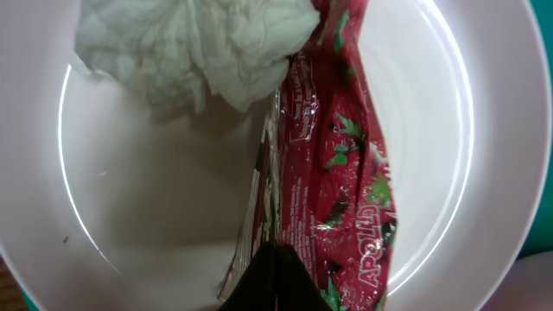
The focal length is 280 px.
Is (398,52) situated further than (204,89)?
Yes

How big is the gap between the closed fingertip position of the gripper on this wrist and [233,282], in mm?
28

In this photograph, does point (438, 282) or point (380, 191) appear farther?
point (438, 282)

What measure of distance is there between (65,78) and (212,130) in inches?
2.04

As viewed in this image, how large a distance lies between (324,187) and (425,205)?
0.055 meters

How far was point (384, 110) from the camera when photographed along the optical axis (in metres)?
0.109

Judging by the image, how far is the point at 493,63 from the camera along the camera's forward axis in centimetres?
10.0

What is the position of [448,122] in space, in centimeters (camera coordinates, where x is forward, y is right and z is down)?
(11.0, 6.7, -1.4)

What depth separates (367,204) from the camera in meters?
0.087

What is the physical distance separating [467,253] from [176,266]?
113mm

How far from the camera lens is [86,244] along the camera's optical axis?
0.102 m

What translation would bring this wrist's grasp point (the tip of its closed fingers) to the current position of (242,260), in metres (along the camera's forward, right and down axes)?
(0.013, -0.012, 0.006)

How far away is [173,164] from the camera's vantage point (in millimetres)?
105

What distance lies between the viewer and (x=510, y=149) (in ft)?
0.335

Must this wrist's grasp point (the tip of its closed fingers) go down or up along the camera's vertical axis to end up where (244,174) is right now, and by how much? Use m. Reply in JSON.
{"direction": "up", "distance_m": 0.027}

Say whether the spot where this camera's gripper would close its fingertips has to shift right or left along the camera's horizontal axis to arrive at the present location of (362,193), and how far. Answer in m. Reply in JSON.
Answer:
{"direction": "right", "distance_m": 0.027}

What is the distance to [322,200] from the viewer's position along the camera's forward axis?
0.088 m

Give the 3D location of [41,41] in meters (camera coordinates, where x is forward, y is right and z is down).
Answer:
(0.088, -0.074, -0.036)

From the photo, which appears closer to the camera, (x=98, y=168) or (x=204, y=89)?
(x=204, y=89)

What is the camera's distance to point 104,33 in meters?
0.068

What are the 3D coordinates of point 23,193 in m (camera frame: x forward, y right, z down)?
(0.093, -0.085, 0.012)

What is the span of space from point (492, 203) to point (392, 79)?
0.199 ft

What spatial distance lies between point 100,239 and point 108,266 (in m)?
0.011

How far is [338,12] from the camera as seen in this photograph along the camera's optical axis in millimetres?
80
